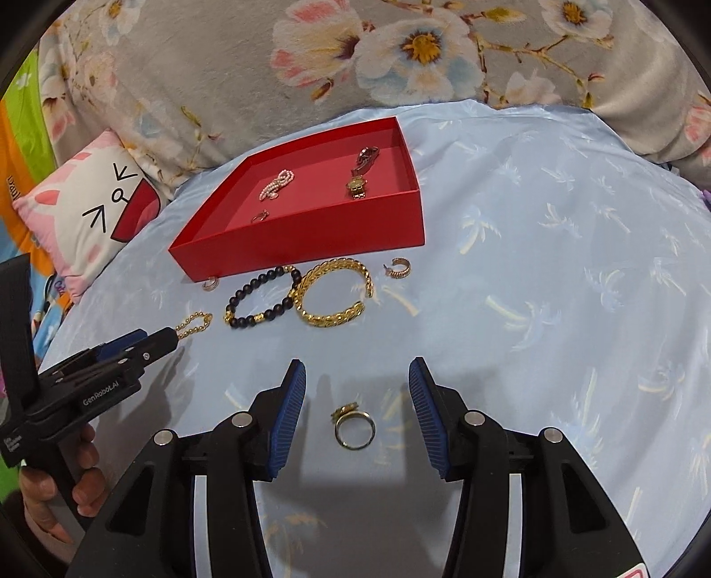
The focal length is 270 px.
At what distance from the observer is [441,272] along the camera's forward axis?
18.7 cm

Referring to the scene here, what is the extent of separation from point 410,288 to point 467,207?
10.2 centimetres

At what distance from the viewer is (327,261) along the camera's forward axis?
0.211 meters

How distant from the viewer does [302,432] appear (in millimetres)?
133

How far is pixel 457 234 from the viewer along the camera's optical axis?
205mm

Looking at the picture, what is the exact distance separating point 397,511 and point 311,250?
0.628ft

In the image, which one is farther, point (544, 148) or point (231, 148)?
point (231, 148)

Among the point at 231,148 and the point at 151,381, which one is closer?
the point at 151,381

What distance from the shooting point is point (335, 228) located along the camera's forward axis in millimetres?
201

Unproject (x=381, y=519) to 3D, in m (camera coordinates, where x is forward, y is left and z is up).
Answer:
(0.094, -0.011, -0.100)

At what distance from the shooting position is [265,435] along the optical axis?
0.228 feet

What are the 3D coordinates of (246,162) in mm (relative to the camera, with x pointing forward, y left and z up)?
(371, 175, 216)

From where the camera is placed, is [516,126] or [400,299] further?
[516,126]

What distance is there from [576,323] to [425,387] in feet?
0.392

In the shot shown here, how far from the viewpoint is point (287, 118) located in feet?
1.470

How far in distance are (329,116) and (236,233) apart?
384 millimetres

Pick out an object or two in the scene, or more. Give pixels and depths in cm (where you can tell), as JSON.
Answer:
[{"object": "gold ring", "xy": [354, 427]}, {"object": "gold bangle", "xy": [333, 293]}, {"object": "red tray", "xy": [310, 248], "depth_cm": 21.8}, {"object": "black bead bracelet", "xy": [262, 303]}]

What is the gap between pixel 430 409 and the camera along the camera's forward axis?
0.083 meters
